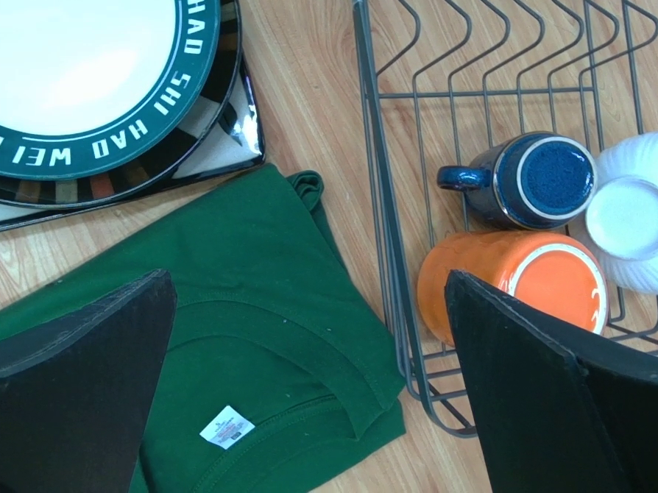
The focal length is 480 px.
Which way should the orange mug at pixel (539, 265) be pushed to move it toward the middle of the photo, right or left? Answer: Left.
In the camera's view, which direction should the gripper travel to get farther from the orange mug at pixel (539, 265), left or right? Answer: Left.
Would a gripper nudging the dark blue mug at pixel (526, 182) straight to the image's closest side edge push it left or right? Answer: Right.
